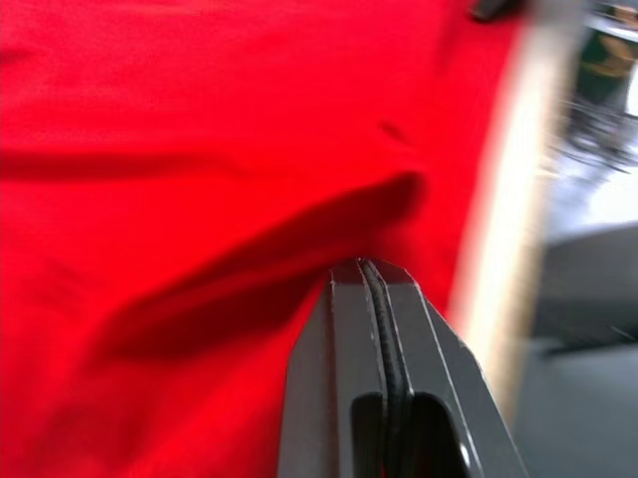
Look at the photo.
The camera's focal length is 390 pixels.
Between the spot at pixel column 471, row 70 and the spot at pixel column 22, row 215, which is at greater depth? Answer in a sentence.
I'd go with the spot at pixel column 471, row 70.
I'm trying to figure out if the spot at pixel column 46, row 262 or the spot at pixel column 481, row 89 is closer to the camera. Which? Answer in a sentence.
It's the spot at pixel column 46, row 262.
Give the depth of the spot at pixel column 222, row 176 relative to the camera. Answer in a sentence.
The spot at pixel column 222, row 176 sits about 4.8 inches away.
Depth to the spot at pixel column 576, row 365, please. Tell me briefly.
Roughly 4.6 inches.
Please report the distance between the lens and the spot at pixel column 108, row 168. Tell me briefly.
5.3 inches from the camera.
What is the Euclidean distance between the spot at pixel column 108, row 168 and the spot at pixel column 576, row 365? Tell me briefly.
Around 6.5 inches, point to point.
